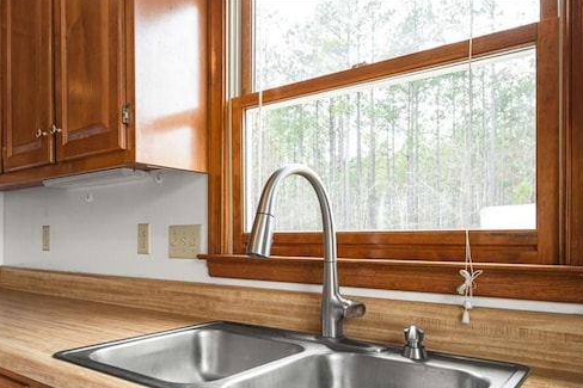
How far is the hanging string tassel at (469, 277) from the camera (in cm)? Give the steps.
Edge pixels: (467, 229), (464, 324)
Actual span: about 19.6 cm
Span in pixels = sqrt((467 - 464)^2 + (324 - 229)^2) = 95 px
Focal length: about 460 px
Distance from the camera = focal length * actual span / span in pixels = 460 * 19.6 / 95 = 94.9 cm
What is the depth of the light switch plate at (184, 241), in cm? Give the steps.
Edge pixels: (184, 224), (184, 259)
Actual span: about 11.2 cm
Span in pixels = 259 - 224 = 35 px
Distance from the camera = focal length * actual span / span in pixels = 460 * 11.2 / 35 = 147.2 cm
